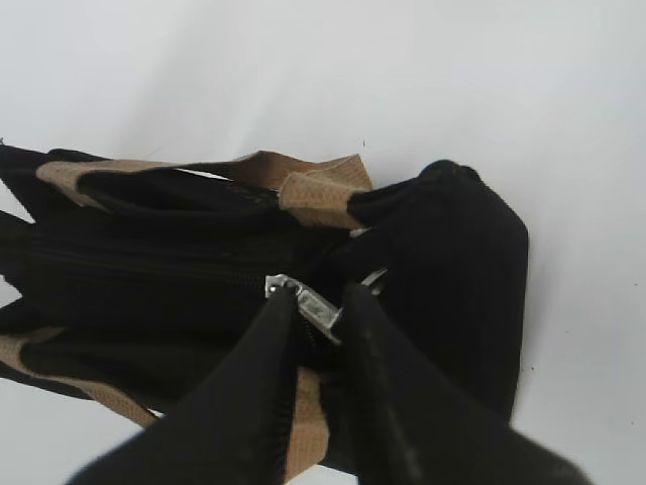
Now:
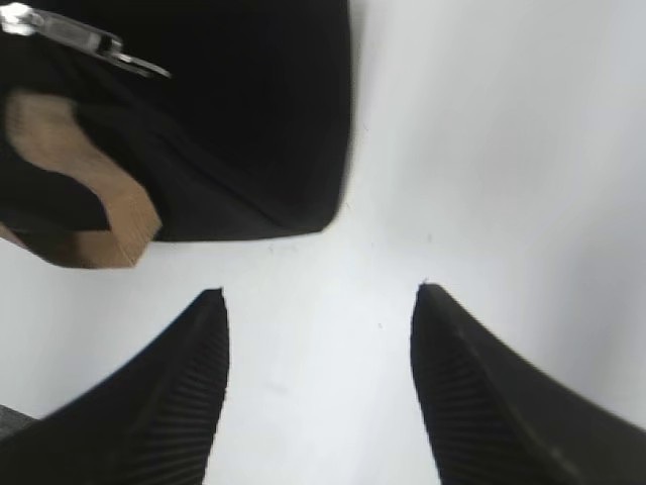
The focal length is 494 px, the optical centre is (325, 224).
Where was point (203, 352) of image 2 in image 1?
on the gripper
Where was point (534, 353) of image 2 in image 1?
out of view
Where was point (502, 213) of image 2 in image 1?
out of view
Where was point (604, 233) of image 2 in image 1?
out of view
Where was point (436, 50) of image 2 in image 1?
[626, 300]
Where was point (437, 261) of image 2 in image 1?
out of view
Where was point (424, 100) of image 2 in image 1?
[611, 352]
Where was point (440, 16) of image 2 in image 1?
[631, 267]
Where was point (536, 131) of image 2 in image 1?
out of view
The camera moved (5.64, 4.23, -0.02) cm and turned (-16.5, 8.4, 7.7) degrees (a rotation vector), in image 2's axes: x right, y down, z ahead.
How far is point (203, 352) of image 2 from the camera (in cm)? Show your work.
Match in image 1: it moves with the camera, so can't triangulate
Depth ≈ 9.8 cm
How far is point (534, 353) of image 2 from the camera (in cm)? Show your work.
Match in image 1: out of view, so can't triangulate
Depth ≈ 29.2 cm
